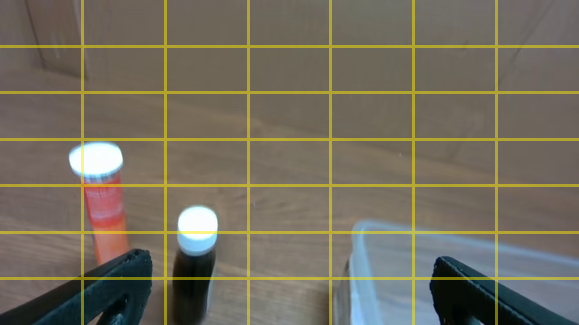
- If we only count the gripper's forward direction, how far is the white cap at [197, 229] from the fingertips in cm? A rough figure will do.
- Estimated 11 cm.
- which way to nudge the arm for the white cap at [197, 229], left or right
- Going by the photo, left.
